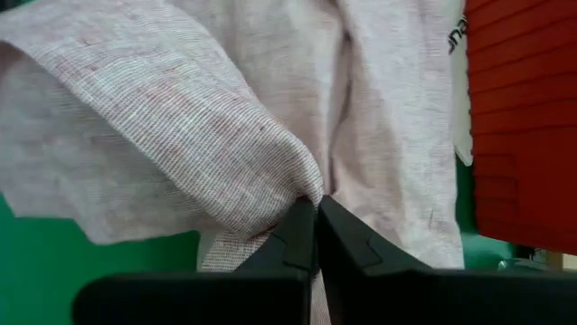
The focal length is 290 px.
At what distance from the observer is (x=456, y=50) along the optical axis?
45.7 cm

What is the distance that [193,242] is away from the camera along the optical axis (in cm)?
26.8

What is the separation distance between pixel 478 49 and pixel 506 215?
0.253m

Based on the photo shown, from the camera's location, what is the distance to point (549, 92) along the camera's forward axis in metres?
0.365

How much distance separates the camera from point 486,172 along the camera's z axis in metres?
0.447

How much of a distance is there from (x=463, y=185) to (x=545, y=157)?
0.358ft

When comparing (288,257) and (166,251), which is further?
(166,251)

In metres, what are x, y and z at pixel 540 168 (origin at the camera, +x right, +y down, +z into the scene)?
(0.327, 0.008, 0.378)

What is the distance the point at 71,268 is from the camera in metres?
0.225

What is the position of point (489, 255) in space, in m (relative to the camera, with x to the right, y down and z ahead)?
(0.335, 0.155, 0.485)

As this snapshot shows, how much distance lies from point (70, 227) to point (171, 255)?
0.262ft

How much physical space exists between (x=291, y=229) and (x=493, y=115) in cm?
47.3

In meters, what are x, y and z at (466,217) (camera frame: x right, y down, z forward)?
(0.278, 0.086, 0.457)

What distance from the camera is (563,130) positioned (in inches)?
13.94

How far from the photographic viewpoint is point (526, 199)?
0.395m

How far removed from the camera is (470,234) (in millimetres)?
461

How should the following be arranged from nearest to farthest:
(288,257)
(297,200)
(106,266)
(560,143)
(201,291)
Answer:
1. (201,291)
2. (288,257)
3. (297,200)
4. (106,266)
5. (560,143)

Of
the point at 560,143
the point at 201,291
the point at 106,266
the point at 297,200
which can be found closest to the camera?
the point at 201,291

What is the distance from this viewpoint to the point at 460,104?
1.481ft

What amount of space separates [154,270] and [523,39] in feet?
1.698

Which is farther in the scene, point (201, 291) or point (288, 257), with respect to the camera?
point (288, 257)

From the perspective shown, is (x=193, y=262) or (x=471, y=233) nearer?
(x=193, y=262)

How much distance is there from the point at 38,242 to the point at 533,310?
11.22 inches
